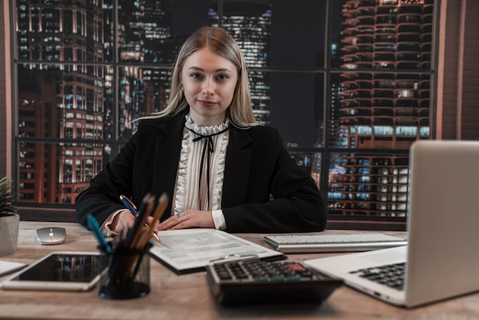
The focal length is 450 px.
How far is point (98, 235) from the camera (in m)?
0.666
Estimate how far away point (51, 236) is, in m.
1.041
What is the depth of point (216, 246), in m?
0.942
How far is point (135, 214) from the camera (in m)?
1.208
